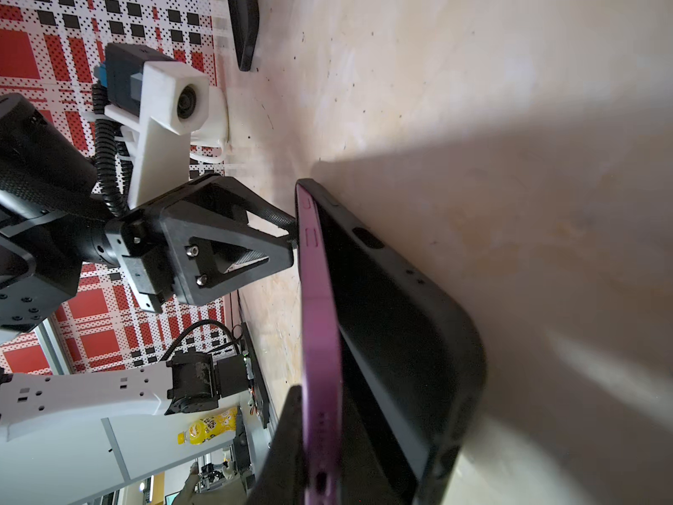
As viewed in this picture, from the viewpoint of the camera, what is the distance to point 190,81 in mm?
150

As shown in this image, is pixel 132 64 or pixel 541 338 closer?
pixel 541 338

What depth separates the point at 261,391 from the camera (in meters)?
0.464

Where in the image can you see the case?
(403, 333)

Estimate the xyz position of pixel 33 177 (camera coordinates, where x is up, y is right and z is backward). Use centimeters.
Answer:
(4.4, -18.9, -16.3)

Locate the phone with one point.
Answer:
[321,327]

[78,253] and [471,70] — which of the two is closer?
[471,70]

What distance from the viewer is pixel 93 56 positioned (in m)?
0.501

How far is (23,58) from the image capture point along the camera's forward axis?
45.8cm

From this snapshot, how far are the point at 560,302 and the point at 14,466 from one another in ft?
4.168

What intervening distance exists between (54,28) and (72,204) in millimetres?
555

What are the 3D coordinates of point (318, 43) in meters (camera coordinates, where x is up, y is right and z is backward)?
(0.106, -0.010, -0.150)

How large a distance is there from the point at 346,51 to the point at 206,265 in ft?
0.470

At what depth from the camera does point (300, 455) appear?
0.067m

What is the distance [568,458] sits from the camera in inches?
2.86

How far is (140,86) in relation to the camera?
142 mm

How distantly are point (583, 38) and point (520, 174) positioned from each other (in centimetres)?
2.5

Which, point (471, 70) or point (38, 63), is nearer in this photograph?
point (471, 70)

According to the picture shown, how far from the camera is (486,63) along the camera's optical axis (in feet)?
0.236
